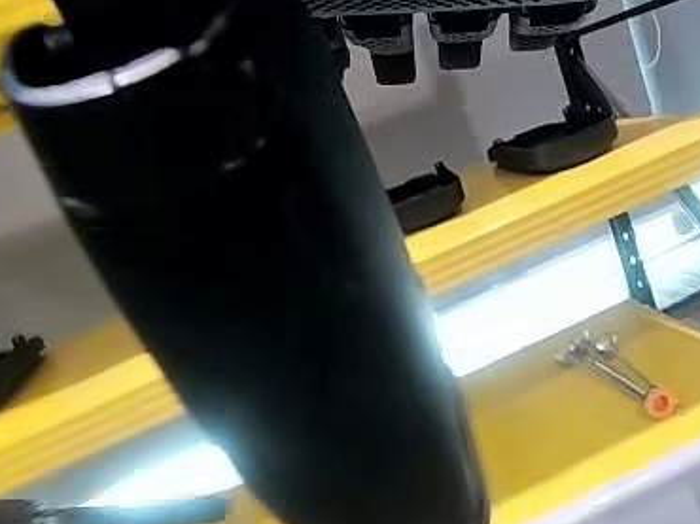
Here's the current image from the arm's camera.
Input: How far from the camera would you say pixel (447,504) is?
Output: 9.0 cm
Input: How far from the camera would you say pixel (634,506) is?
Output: 34.0 cm
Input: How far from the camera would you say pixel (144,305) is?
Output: 6.6 cm
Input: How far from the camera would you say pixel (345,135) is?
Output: 6.5 cm
